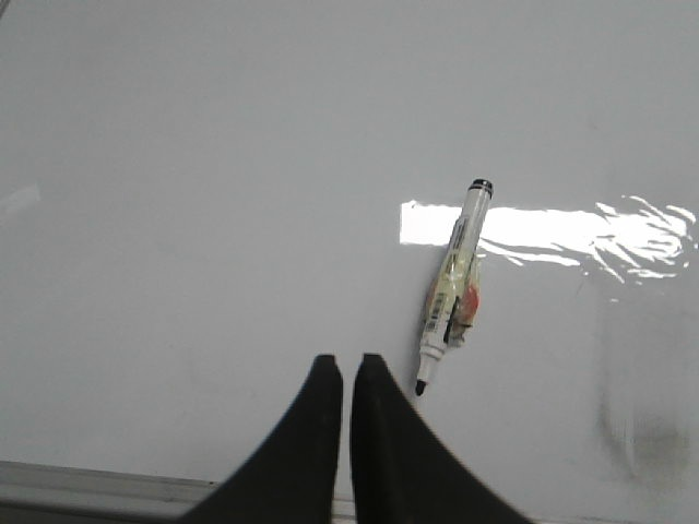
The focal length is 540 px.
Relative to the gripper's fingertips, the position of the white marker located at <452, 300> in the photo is higher.
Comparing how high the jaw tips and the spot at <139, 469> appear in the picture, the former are higher.
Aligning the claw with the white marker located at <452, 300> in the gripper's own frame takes 6 centimeters to the right and 7 centimeters down.
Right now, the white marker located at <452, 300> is 20 centimeters from the gripper tips.
